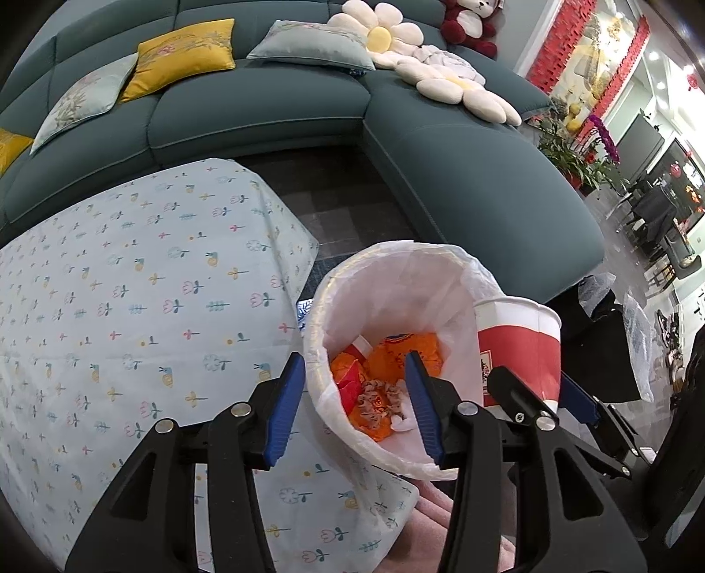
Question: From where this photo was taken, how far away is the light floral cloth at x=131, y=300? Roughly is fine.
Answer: ~0.22 m.

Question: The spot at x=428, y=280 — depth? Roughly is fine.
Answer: ~0.34 m.

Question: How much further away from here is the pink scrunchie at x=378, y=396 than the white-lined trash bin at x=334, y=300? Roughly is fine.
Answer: ~0.11 m.

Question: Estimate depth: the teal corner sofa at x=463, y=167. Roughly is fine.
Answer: ~0.55 m.

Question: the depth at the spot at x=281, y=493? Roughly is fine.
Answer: ~0.17 m.

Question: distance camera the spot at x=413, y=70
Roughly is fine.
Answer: ~0.72 m.

